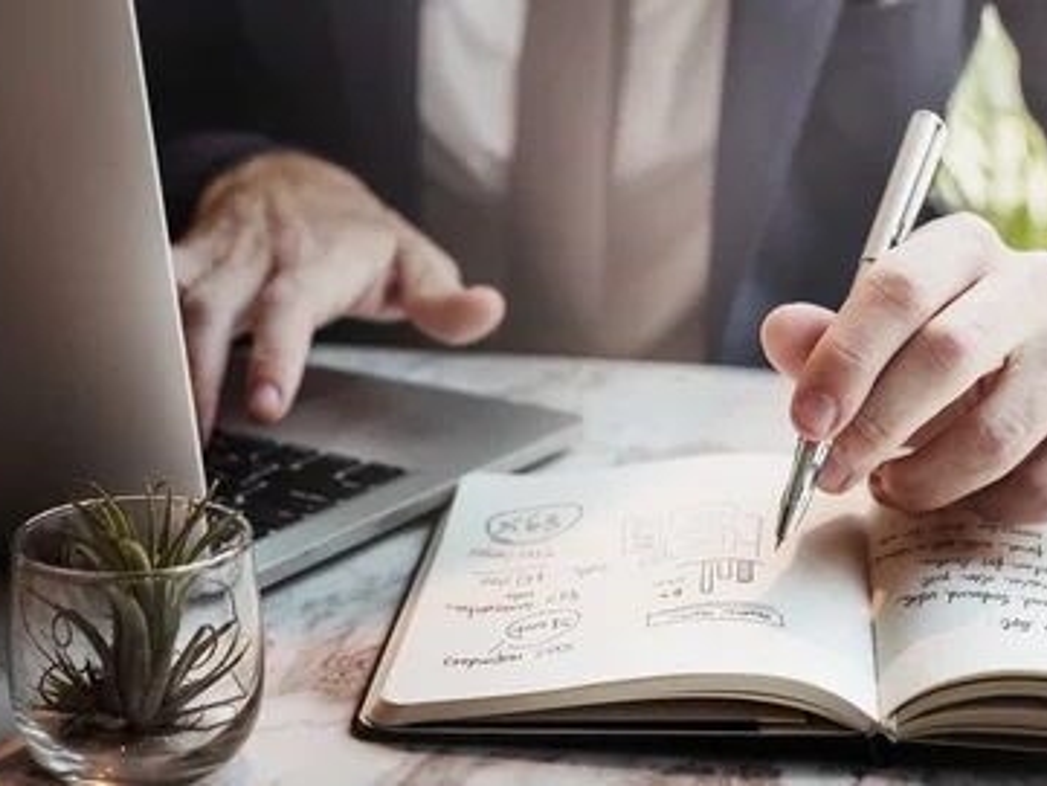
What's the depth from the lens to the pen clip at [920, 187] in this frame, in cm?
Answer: about 77.6 cm
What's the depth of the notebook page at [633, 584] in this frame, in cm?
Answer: about 74.1 cm
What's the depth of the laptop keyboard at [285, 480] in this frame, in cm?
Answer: about 83.7 cm
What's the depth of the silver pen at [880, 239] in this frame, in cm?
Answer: about 76.9 cm
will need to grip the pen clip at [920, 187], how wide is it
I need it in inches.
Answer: about 0.2 in
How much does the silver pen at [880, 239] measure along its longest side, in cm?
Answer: about 13.8 cm
